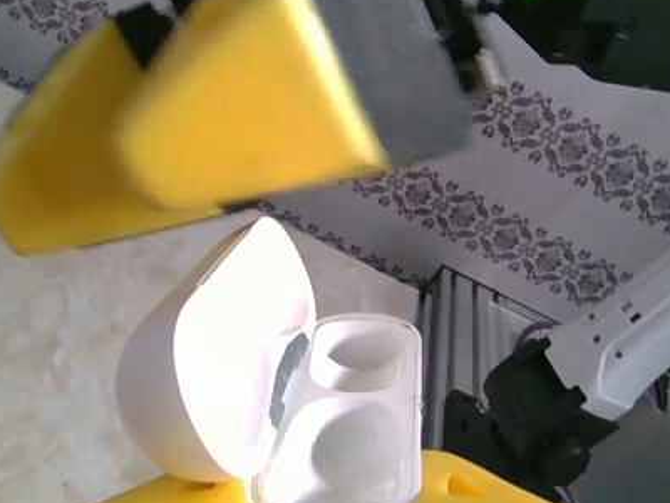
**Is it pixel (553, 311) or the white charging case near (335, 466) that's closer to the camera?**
The white charging case near (335, 466).

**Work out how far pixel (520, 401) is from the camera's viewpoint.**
Approximately 48.2 centimeters.

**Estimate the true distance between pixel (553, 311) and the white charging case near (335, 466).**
Approximately 79.5 centimeters.

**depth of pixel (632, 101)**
Approximately 67.8 centimeters.

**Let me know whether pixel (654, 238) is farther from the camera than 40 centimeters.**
Yes.

